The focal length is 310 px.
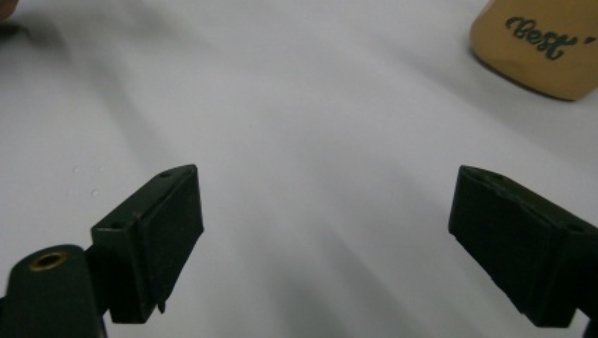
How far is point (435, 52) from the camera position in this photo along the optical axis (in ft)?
0.677

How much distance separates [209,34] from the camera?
0.227m

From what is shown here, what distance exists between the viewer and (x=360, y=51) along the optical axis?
0.689 ft

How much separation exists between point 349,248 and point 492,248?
6.8 centimetres

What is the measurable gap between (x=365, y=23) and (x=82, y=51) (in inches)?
8.30

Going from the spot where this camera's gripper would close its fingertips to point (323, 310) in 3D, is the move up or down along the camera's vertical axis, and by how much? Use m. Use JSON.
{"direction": "down", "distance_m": 0.052}

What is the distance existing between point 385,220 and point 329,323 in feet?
0.173

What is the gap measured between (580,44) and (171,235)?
20.2cm

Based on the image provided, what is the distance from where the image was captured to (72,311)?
0.048 m

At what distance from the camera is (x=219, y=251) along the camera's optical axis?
14.2 cm

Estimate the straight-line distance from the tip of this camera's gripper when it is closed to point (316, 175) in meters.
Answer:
0.048

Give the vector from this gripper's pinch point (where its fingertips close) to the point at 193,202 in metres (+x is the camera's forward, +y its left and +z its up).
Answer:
(-0.021, 0.040, -0.003)

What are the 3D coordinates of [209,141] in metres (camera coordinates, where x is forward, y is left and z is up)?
(0.175, 0.051, 0.016)

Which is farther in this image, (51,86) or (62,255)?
(51,86)

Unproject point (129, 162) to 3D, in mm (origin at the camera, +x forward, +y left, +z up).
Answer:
(171, 94, 3)

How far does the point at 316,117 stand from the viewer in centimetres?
18.1

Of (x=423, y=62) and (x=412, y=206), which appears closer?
(x=412, y=206)

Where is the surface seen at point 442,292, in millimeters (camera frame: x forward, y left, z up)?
(128, -60, -52)

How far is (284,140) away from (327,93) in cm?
4.4

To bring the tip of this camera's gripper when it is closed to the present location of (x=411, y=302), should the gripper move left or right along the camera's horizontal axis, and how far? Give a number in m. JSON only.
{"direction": "right", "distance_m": 0.038}

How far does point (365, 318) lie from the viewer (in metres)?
0.125

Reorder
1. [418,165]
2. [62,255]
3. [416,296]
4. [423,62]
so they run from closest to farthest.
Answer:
[62,255]
[416,296]
[418,165]
[423,62]

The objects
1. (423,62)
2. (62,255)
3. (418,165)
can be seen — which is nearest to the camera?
(62,255)

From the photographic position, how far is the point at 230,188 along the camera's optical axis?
0.159 metres

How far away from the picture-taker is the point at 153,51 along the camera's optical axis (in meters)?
0.221

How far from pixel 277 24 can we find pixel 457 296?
8.22 inches

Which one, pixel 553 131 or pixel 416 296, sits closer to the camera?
pixel 416 296
